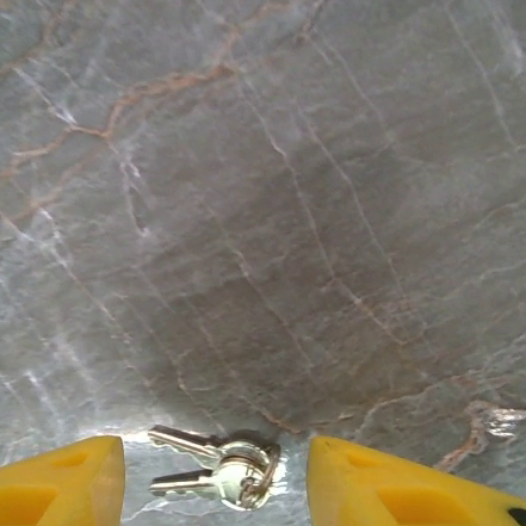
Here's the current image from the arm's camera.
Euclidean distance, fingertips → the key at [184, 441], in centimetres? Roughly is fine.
About 2 centimetres straight-line.
